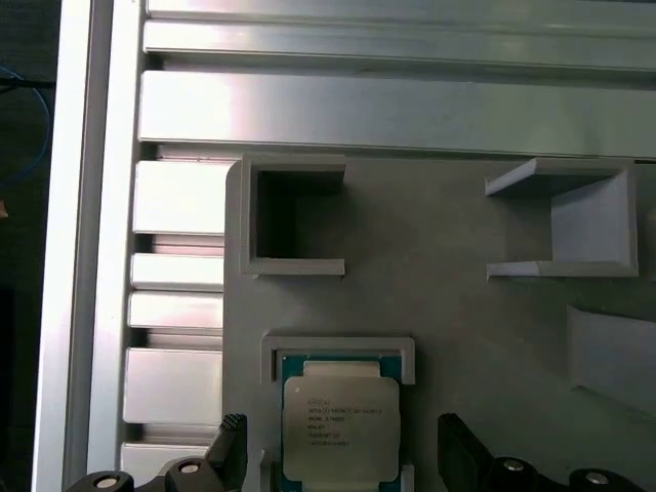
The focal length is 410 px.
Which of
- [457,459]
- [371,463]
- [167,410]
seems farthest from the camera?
[167,410]

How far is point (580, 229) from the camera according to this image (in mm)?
148

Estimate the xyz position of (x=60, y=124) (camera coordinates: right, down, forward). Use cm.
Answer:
(-11.5, -5.4, 17.2)

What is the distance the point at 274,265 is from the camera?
12.7 centimetres

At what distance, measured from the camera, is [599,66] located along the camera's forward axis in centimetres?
17.7

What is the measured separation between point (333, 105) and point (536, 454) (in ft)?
0.551

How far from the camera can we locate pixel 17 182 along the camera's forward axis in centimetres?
103.4

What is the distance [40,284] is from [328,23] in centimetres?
113.4

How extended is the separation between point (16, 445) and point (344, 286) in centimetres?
124.0

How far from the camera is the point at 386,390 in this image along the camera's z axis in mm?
149

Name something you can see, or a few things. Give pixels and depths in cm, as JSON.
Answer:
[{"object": "grey fixture plate", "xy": [442, 306], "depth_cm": 16.5}, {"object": "cpu", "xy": [340, 425], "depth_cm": 14.7}]

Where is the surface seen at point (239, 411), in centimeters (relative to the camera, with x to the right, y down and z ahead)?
(-3.6, 6.4, 16.2)

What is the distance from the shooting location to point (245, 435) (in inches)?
5.11

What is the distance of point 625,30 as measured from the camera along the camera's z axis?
0.177 meters

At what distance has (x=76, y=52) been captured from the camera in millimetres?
174

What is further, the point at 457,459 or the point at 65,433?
the point at 65,433

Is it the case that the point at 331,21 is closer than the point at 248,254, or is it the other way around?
the point at 248,254

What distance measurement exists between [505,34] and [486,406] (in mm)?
160
